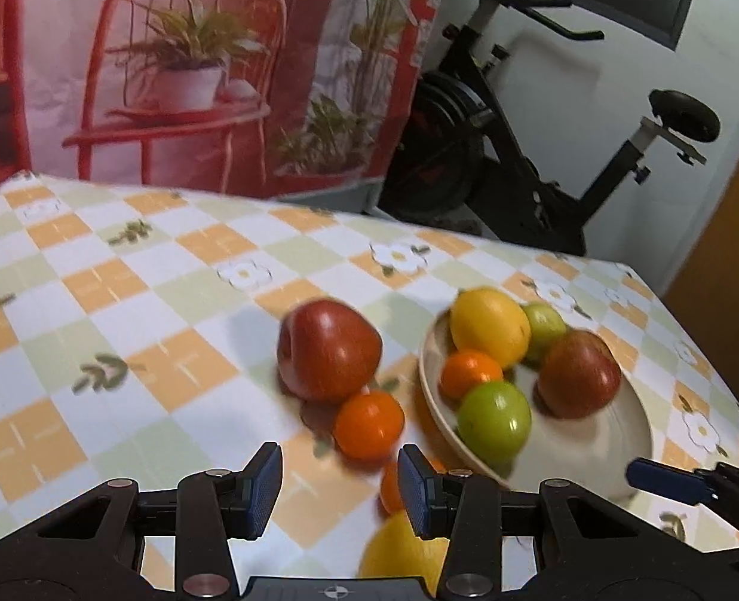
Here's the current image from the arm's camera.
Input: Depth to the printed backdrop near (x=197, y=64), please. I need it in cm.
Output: The camera depth at the printed backdrop near (x=197, y=64) is 70.9 cm.
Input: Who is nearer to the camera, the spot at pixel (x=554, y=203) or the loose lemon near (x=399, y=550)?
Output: Comparing the spot at pixel (x=554, y=203) with the loose lemon near (x=399, y=550), the nearer to the camera is the loose lemon near (x=399, y=550).
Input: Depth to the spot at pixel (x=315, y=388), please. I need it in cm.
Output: The spot at pixel (x=315, y=388) is at a depth of 23.7 cm.
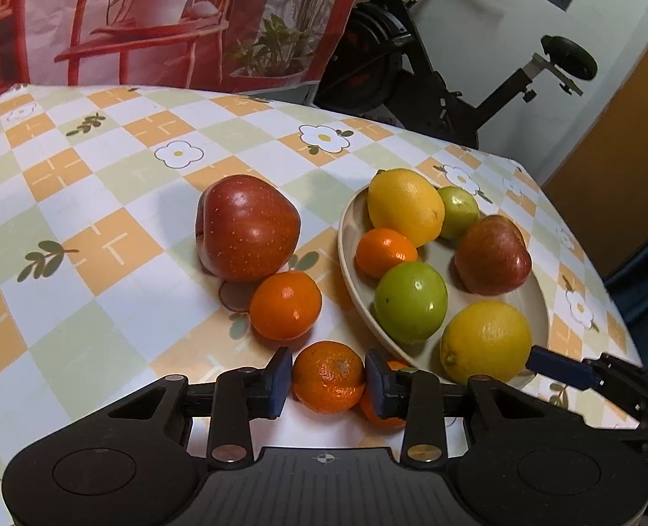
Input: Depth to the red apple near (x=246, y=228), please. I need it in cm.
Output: The camera depth at the red apple near (x=246, y=228) is 16.0 cm.
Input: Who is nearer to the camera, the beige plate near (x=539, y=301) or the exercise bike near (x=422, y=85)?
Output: Comparing the beige plate near (x=539, y=301) with the exercise bike near (x=422, y=85), the nearer to the camera is the beige plate.
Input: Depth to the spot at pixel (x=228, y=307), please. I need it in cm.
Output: The spot at pixel (x=228, y=307) is at a depth of 18.8 cm.
